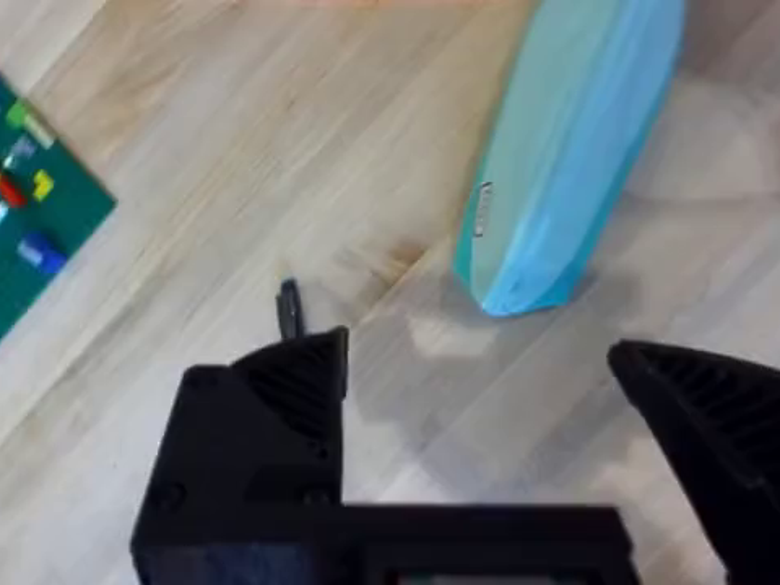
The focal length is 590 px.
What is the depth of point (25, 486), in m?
0.459
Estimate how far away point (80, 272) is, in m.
0.456
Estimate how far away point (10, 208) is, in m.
0.468
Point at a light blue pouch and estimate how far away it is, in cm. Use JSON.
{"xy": [592, 72], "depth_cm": 29.1}
